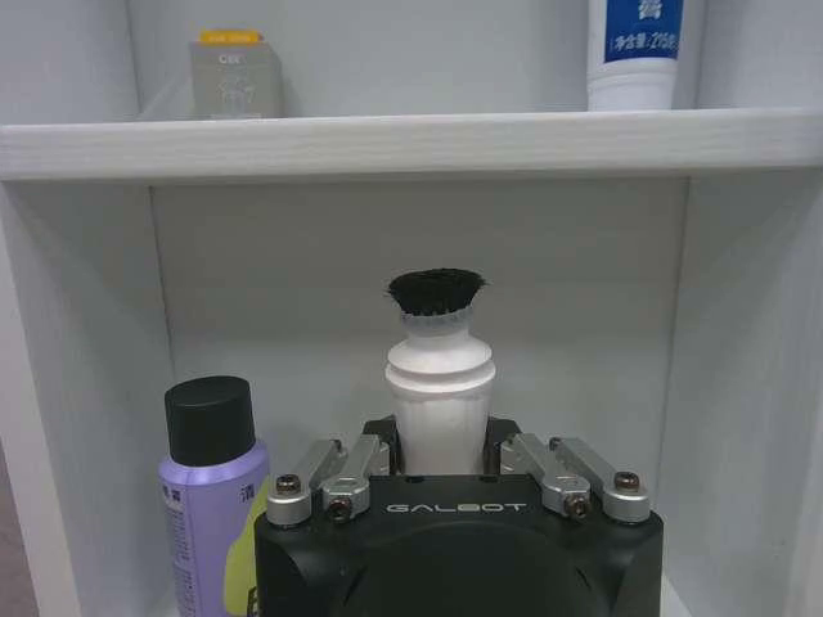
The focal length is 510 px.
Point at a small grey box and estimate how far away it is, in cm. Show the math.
Position in the image: (233, 79)
Edges: (192, 74), (280, 74)
Apparent span = 280 - 192 = 88 px
Physical span ~ 3.5 cm
Depth = focal length * physical span / apparent span = 510 * 3.5 / 88 = 20.3 cm
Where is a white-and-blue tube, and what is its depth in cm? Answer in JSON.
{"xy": [634, 53], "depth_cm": 18.8}
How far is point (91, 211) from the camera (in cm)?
20.6
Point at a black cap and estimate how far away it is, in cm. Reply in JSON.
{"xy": [210, 422], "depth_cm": 20.2}
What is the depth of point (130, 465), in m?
0.225
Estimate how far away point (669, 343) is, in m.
0.265
